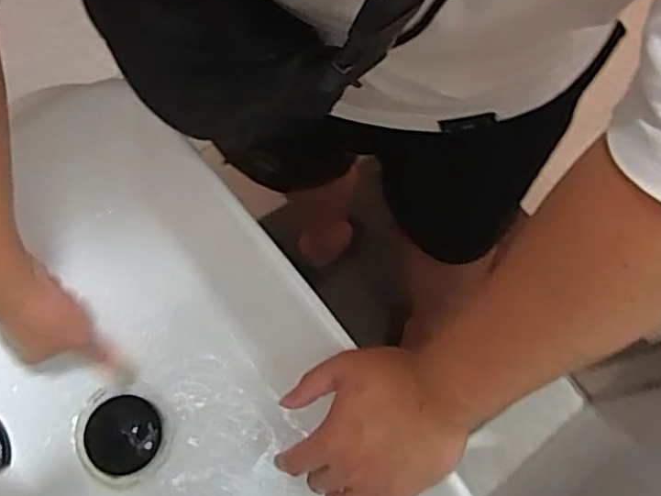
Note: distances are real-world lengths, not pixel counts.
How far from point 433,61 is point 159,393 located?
352 mm

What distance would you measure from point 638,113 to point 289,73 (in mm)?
175

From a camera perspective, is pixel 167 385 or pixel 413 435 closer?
pixel 413 435

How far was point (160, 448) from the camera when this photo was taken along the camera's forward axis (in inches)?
20.71

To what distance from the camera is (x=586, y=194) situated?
309 mm

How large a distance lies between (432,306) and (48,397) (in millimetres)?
625

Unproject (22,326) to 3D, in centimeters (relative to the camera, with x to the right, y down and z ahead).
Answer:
(-23.0, 5.9, 46.5)

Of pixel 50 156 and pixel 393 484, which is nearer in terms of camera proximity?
pixel 393 484

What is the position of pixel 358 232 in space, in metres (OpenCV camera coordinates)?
(0.049, -0.028, 1.139)

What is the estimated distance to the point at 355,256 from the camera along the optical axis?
1.134 meters

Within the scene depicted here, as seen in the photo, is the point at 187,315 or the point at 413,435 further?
the point at 187,315

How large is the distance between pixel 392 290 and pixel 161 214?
557 millimetres

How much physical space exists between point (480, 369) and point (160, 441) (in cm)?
29.4

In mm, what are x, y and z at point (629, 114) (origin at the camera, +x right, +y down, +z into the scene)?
(128, -57, 274)

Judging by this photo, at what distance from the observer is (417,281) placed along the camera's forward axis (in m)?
1.040

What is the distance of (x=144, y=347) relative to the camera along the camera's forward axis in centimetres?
55.4

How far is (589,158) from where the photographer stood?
30.7 centimetres

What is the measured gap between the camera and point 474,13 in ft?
1.111

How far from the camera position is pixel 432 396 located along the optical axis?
1.297 ft

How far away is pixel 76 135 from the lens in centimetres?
56.9

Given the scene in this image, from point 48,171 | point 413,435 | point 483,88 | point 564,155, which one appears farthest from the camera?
point 564,155

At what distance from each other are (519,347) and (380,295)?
2.430ft

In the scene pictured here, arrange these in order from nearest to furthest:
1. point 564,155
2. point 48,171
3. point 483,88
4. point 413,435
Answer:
point 413,435
point 483,88
point 48,171
point 564,155
